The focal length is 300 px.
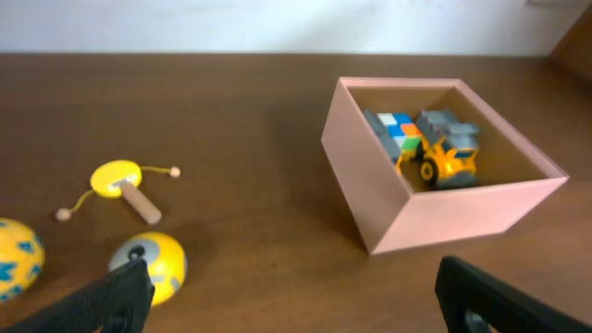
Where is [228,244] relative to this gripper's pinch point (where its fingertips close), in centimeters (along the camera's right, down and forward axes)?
(-6.9, 4.4, 20.7)

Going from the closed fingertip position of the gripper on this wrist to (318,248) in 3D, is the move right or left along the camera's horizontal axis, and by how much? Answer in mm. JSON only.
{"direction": "right", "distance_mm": 23}

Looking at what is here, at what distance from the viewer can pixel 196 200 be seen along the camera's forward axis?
0.333m

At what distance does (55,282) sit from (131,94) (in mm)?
282

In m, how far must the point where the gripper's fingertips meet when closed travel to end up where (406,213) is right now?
0.201

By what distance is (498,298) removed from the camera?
0.068 meters

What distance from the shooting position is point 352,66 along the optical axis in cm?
61.8

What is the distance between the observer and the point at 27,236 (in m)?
0.231

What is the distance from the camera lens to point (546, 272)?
341 mm

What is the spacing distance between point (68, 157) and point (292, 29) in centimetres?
43.6

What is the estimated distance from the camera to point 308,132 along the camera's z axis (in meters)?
0.446

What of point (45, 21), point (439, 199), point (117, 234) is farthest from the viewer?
point (45, 21)

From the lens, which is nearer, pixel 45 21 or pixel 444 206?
pixel 444 206

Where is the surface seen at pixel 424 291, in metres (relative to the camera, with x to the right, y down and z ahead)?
(0.128, 0.126, 0.301)

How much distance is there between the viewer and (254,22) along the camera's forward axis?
55.4 centimetres

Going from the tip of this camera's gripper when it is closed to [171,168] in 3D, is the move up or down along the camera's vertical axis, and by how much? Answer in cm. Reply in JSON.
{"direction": "up", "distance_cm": 3.2}

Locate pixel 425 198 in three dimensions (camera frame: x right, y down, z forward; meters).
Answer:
(0.111, 0.027, 0.258)

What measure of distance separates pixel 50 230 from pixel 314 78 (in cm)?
44.8

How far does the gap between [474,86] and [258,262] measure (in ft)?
2.010

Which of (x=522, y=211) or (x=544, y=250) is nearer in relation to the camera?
(x=522, y=211)

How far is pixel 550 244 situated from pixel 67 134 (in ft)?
2.026

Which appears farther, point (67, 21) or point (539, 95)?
point (539, 95)

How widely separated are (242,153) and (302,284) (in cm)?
18.6

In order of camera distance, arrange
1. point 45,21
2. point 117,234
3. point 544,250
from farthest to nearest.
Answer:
point 45,21, point 544,250, point 117,234

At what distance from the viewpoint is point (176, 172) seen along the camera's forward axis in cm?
34.9

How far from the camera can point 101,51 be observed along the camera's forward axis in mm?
506

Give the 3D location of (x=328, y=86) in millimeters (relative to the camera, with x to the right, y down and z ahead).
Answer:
(57, -147, 547)
